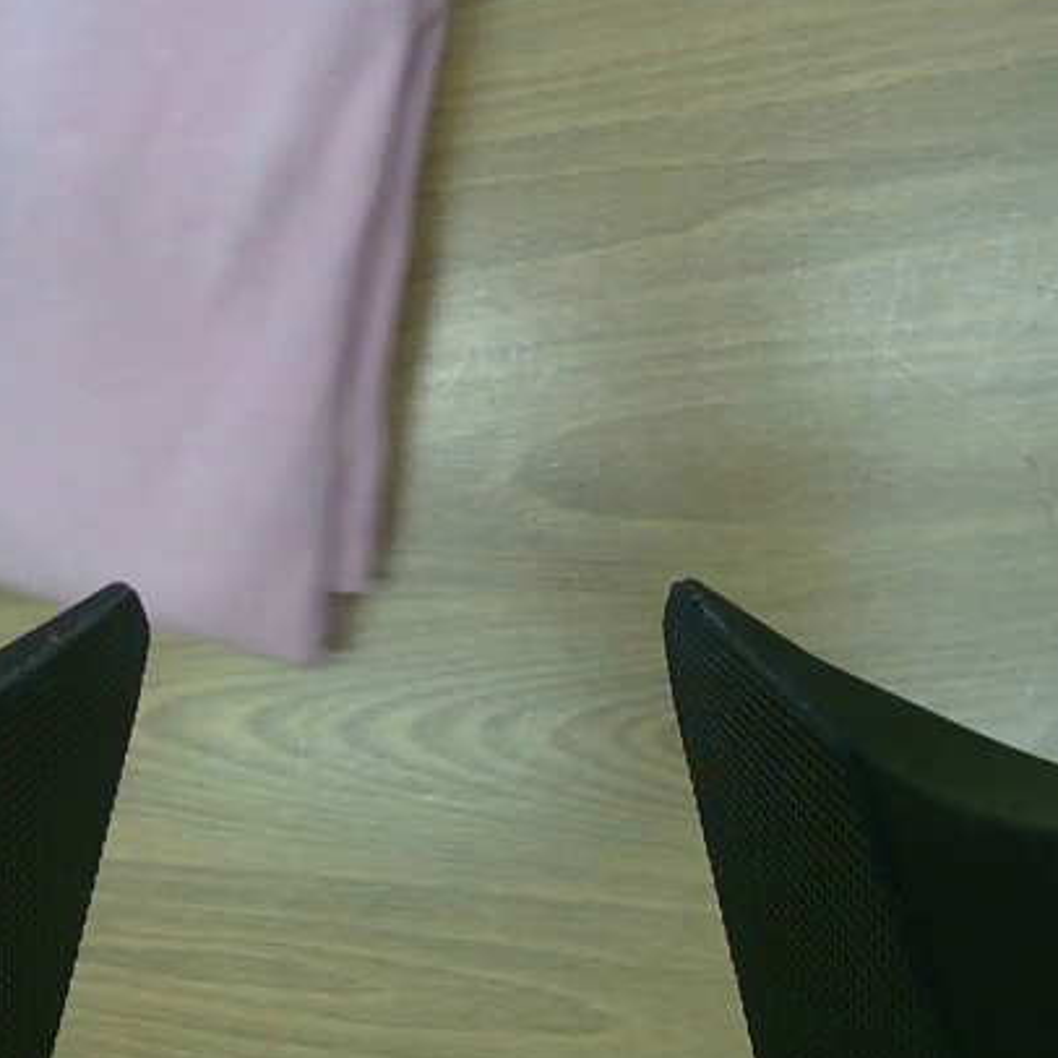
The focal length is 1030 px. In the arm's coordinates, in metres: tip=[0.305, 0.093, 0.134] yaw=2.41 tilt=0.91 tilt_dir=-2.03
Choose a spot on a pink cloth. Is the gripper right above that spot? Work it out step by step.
Pink cloth: pixel (76, 102)
Going straight down, the gripper lands at: (569, 544)
Offset right in the picture ≈ -0.134 m
Offset up in the picture ≈ 0.124 m
Picture right, in the arm's axes = (cos(yaw), sin(yaw)) = (cos(2.41), sin(2.41)) = (-0.744, 0.668)
Picture up, in the arm's axes = (-sin(yaw), cos(yaw)) = (-0.668, -0.744)
Move = offset right * picture right + offset up * picture up = -0.134 * (-0.744, 0.668) + 0.124 * (-0.668, -0.744) = (0.017, -0.182) m
Goal = tip + move = (0.305, 0.093) + (0.017, -0.182) = (0.322, -0.089) m
Distance to move = sqrt(0.017^2 + (-0.182)^2) = 0.183 m
Lined up (within 0.02 m)? 0.183 >= 0.02, so no
